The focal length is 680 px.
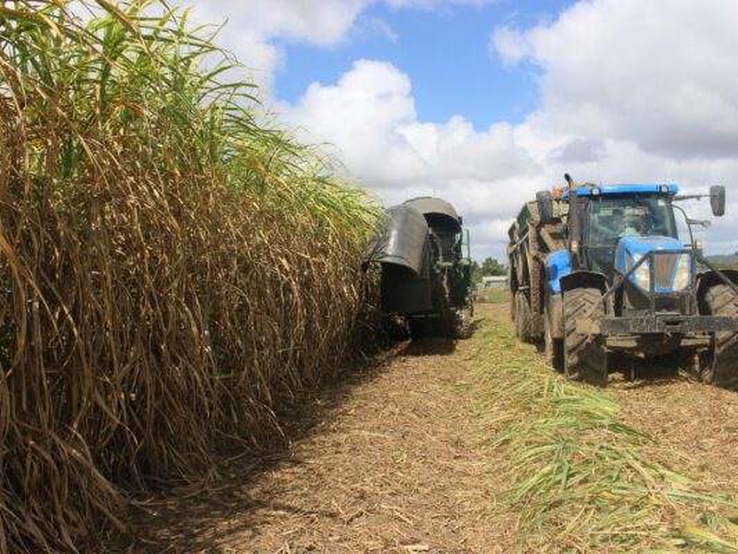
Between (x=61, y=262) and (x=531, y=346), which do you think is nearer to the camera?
(x=61, y=262)

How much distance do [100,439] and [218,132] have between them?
1.98 m

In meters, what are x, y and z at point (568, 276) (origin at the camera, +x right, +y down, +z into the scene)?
(1.96, -0.01, 6.69)

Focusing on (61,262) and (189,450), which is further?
(189,450)

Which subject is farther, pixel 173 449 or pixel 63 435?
pixel 173 449

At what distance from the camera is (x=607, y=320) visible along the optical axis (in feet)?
19.5

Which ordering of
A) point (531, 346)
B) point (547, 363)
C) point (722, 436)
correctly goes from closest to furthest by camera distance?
1. point (722, 436)
2. point (547, 363)
3. point (531, 346)

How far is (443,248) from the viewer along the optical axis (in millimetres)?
11408

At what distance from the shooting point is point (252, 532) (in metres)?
3.13

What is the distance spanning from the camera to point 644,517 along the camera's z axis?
3.03 meters

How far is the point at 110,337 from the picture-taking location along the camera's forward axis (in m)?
3.07

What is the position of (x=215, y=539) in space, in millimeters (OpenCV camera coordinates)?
(-686, 1172, 3069)

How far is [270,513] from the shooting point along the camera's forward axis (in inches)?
132

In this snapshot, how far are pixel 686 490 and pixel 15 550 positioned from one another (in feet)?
9.91

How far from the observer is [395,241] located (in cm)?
857

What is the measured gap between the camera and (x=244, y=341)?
445 cm

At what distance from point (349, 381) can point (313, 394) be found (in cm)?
99

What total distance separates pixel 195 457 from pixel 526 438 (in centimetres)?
207

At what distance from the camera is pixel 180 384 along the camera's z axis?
3.61 meters

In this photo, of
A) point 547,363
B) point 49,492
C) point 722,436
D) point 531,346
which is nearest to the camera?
point 49,492

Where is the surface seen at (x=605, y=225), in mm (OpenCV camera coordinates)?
(2627, -576, 7537)

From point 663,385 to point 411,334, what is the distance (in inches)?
192

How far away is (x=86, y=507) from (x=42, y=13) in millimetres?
2093
